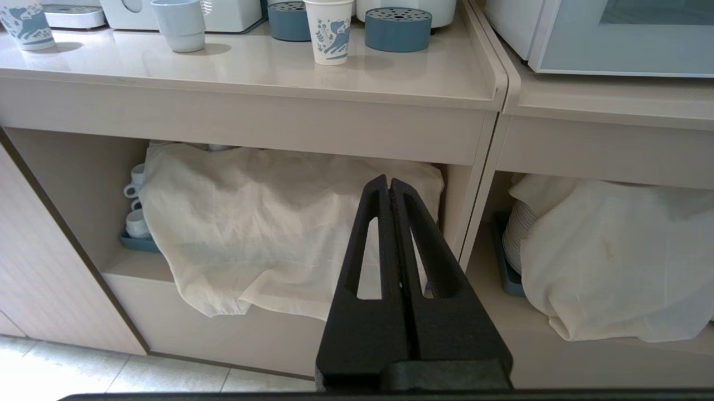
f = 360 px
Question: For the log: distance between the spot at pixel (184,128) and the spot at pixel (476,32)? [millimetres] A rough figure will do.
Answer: about 520mm

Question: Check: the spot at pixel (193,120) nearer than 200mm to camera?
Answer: no

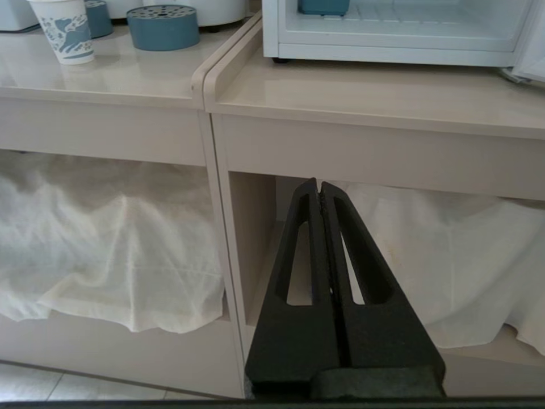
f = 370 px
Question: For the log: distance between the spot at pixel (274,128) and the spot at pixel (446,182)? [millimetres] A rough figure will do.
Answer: about 238mm

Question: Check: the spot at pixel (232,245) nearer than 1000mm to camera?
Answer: yes

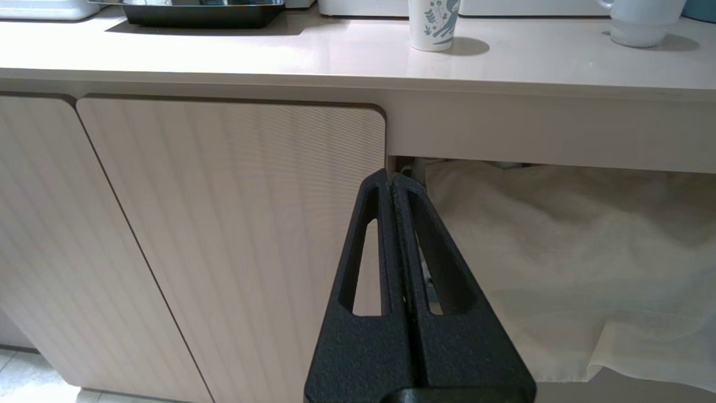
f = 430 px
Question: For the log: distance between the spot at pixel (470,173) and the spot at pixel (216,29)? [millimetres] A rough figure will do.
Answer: about 497mm

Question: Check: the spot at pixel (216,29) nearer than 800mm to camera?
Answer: yes

